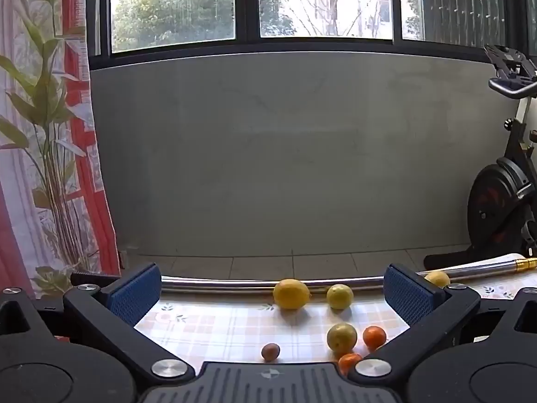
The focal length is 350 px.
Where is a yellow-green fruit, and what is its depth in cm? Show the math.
Location: (291, 294)
Opposite edges: (273, 293), (309, 293)
Apparent size = 309 - 273 = 36 px
Real size ~ 6.3 cm
Depth = focal length * real size / apparent size = 350 * 6.3 / 36 = 61.2 cm
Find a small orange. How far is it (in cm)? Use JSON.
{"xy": [373, 336], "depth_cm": 47.2}
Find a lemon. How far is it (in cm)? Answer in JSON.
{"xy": [342, 336], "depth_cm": 46.6}
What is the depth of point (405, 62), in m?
1.429
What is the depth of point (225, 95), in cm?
149.9
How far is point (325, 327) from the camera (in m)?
0.541
